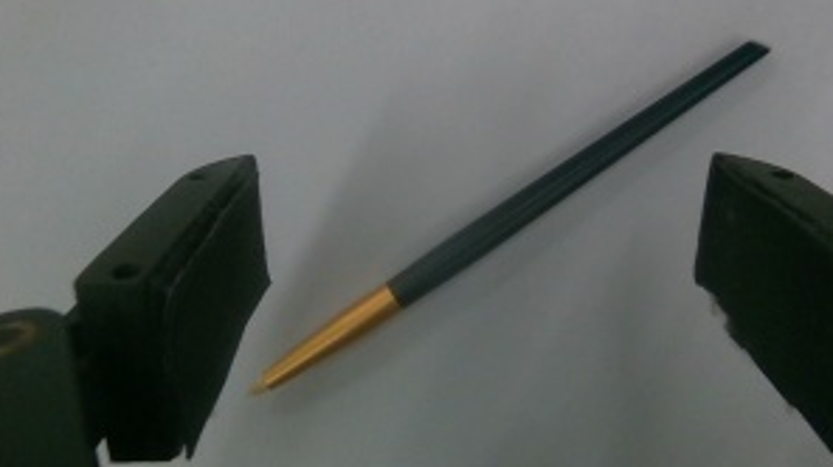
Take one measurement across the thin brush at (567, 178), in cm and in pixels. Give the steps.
True span ≈ 15.0 cm
Endpoints: (257, 386), (765, 47)
Span in pixels = √((765 − 257)² + (386 − 47)²) = 611 px
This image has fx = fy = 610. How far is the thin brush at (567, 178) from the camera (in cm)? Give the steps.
Distance from the camera = focal length × true span ÷ span in pixels = 610 × 15.0 ÷ 611 = 15.0 cm
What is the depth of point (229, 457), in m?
0.144
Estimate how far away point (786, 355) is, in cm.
8.0
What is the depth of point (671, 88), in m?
0.152
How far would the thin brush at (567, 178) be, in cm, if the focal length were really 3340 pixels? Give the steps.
Distance from the camera = focal length × true span ÷ span in pixels = 3340 × 15.0 ÷ 611 = 82.0 cm
